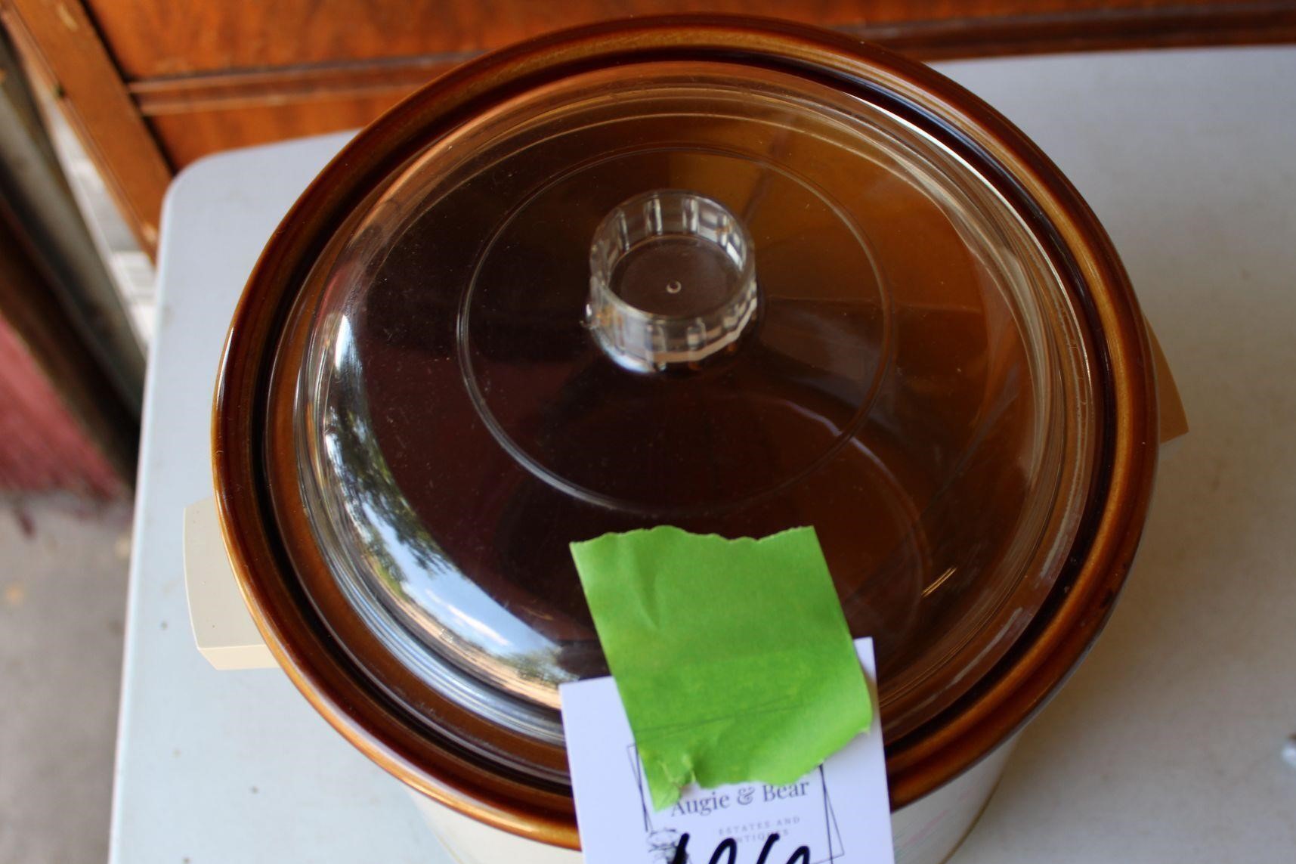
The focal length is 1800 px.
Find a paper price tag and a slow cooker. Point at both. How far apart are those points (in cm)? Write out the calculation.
Paper price tag: pixel (726, 850), depth ~ 47.1 cm
Slow cooker: pixel (673, 396), depth ~ 48.2 cm
Offset in the image plane ~ 12.0 cm
Depth offset = 48.2 - 47.1 = 1.1 cm
Straight-line distance = sqrt(offset in the image plane**2 + depth offset**2) = sqrt(12.0**2 + 1.1**2) = 12.1 cm
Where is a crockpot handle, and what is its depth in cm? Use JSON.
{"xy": [217, 596], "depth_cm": 51.2}
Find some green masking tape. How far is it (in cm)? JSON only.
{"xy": [725, 653], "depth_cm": 46.3}
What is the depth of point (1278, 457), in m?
0.68
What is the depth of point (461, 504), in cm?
48.3
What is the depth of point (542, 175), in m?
0.52
